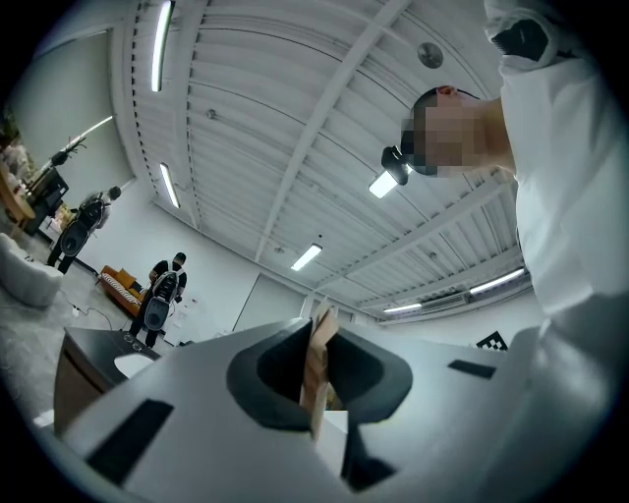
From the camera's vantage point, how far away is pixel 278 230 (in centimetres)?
284.3

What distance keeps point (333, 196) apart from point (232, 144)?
1.573 meters

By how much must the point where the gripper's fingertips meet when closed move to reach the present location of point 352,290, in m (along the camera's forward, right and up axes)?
(4.017, 1.073, -1.120)

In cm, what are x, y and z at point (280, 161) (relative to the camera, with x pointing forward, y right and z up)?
(170.1, -43.6, 112.6)

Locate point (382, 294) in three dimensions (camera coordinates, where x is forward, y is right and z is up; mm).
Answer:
(3919, 1936, -1271)

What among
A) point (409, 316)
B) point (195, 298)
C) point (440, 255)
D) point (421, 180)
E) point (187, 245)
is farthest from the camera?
point (409, 316)

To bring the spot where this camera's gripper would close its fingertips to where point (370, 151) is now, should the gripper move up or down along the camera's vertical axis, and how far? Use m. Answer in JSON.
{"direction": "up", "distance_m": 1.094}

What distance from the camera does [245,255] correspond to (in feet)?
12.291

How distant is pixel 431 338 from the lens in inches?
127.71

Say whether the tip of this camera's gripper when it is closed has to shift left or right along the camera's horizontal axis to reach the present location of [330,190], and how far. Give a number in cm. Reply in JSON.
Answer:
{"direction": "right", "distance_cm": 20.1}

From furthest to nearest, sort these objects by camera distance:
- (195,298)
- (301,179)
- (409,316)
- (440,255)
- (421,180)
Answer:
(409,316), (195,298), (440,255), (301,179), (421,180)

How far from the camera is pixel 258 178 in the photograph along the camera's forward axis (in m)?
1.983

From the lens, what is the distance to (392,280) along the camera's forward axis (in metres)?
3.223

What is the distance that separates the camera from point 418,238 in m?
1.903

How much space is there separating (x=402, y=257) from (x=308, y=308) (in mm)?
2971

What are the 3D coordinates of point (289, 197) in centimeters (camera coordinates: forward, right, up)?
(215.5, -38.5, 78.6)

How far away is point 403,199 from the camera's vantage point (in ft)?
5.502

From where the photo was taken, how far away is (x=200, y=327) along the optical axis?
8.723 feet

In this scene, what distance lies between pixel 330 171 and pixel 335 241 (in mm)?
1296

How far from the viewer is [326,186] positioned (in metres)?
1.844

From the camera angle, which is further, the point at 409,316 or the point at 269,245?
the point at 409,316

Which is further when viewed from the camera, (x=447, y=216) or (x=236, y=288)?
(x=236, y=288)

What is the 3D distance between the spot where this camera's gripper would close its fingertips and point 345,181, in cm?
188.3

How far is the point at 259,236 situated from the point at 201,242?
185.1 cm

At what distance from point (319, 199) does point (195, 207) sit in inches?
117.01

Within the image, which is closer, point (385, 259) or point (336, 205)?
point (336, 205)

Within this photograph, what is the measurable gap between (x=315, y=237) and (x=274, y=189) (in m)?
1.116
